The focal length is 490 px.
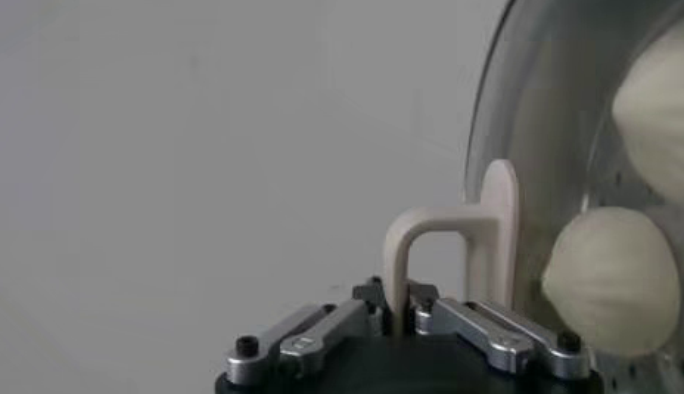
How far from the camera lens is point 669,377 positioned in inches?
9.37

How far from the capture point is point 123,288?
1.639 feet

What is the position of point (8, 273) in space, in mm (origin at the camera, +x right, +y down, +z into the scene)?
(-335, 76, 505)

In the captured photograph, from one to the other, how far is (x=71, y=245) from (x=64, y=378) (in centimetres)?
13.8

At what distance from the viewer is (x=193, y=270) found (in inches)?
19.42

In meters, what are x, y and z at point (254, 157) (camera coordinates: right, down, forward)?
(-0.085, -0.039, 0.478)

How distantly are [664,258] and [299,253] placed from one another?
0.329 m

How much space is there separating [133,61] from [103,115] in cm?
6.1

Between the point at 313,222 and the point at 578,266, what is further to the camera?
the point at 313,222

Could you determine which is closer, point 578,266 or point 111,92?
point 578,266

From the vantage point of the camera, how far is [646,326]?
22.8cm

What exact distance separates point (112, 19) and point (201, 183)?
17.6 cm

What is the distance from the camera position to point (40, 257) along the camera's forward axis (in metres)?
0.501

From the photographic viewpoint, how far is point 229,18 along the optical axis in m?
0.459

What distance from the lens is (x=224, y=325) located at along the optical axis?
497mm

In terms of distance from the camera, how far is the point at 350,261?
489 millimetres

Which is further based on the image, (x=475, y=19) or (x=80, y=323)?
(x=80, y=323)

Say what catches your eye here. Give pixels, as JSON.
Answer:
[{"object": "cream-white bar handle", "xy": [498, 227]}, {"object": "cover", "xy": [518, 92]}]
